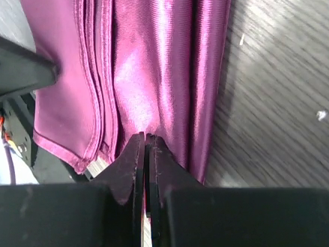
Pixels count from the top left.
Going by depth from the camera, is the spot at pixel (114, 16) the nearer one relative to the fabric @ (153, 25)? No
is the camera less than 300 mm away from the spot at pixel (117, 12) Yes
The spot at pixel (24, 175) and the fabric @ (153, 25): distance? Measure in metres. About 0.366 m apart.
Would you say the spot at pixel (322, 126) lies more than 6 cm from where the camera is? Yes
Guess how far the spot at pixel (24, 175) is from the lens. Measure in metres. I'd say 0.403 m.
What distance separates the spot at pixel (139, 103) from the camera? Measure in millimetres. Its depth is about 149 mm.
